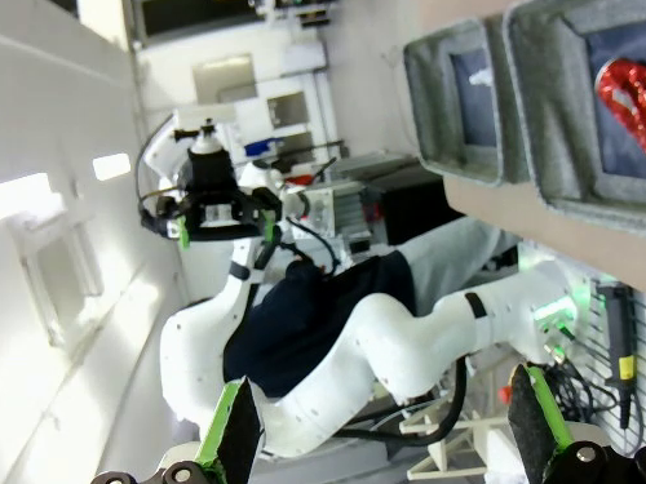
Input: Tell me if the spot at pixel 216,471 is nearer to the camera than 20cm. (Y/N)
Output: Y
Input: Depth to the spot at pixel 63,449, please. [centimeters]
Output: 205.5cm
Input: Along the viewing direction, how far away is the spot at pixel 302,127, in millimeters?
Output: 6139mm
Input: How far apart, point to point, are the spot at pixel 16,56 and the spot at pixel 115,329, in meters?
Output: 2.135m
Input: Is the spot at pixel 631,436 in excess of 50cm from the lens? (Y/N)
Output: Y
